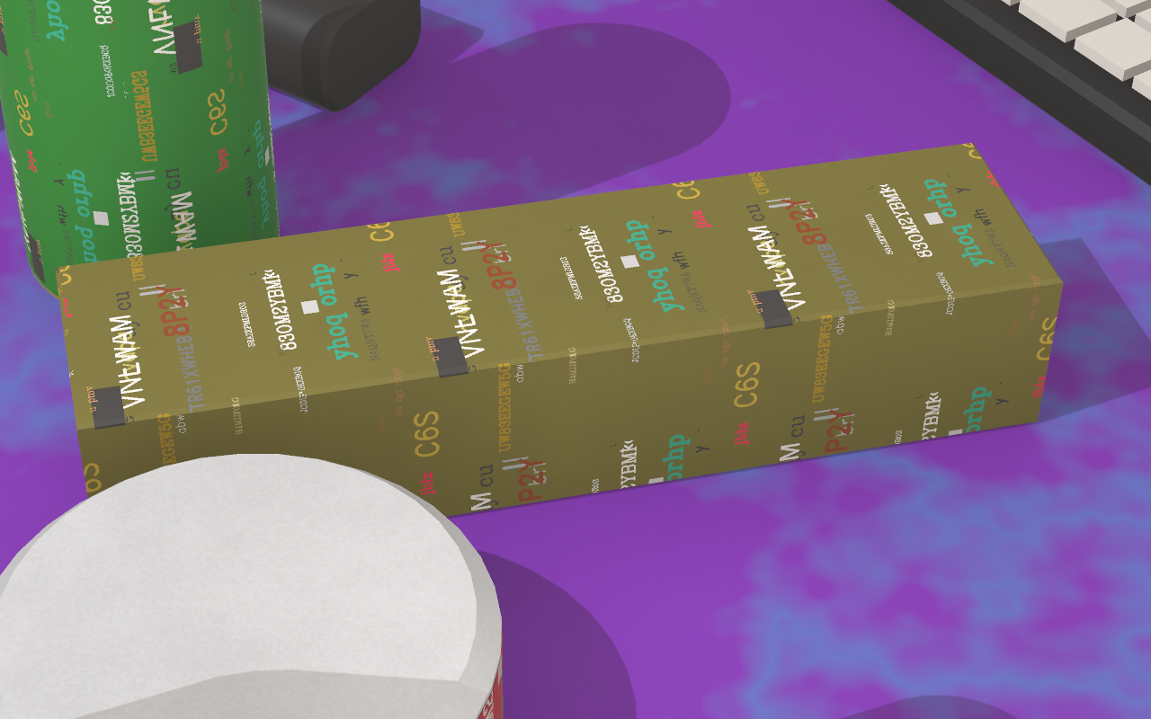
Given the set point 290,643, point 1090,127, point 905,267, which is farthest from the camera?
point 1090,127

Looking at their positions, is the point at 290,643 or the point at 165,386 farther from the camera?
the point at 165,386

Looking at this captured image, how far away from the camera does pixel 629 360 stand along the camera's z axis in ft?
1.427

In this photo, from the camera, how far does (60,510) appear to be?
450 millimetres

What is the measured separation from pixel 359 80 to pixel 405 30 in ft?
0.061

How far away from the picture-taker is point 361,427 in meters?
0.429

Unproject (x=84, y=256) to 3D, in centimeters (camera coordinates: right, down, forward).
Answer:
(-9.8, -2.1, 47.8)

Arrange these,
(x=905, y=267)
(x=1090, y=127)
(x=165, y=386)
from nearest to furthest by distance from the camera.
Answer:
(x=165, y=386), (x=905, y=267), (x=1090, y=127)

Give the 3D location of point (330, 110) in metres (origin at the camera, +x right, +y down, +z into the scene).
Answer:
(-0.056, -0.057, 0.547)

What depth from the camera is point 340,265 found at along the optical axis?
0.449 meters

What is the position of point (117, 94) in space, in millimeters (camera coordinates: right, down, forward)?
(-87, -50, 451)

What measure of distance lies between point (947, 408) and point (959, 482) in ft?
0.048

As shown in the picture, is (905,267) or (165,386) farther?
(905,267)

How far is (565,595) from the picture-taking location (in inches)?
17.12

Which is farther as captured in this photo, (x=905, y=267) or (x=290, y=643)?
(x=905, y=267)

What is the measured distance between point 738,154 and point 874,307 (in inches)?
4.23

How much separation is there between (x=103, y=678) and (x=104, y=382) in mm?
69

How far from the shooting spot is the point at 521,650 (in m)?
0.424

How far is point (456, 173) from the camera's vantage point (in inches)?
21.03

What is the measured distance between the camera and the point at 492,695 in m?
0.378

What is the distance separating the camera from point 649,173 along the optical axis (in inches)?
21.07

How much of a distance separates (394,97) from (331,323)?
0.435ft

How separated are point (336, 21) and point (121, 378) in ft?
0.460
